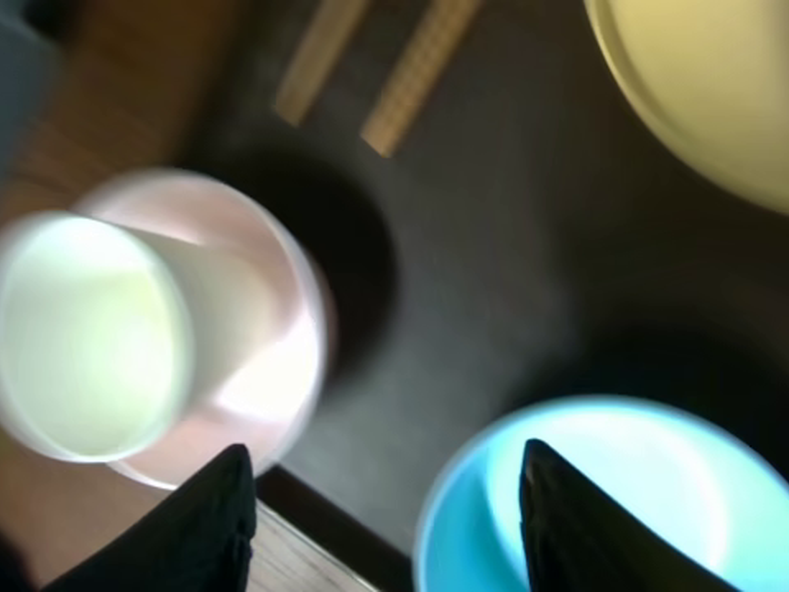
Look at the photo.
How far is the fingertip position from the light blue bowl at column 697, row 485? Give it in cm. Round it.
Answer:
15 centimetres from the fingertips.
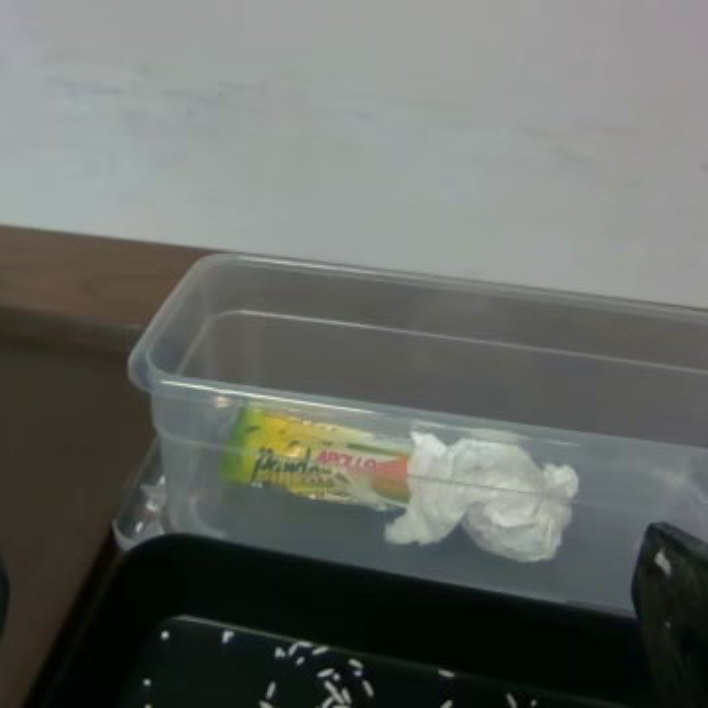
How far is the fingertip position from the white tissue at column 480, row 488? Give it in cm. Round it.
Answer:
18 centimetres from the fingertips.
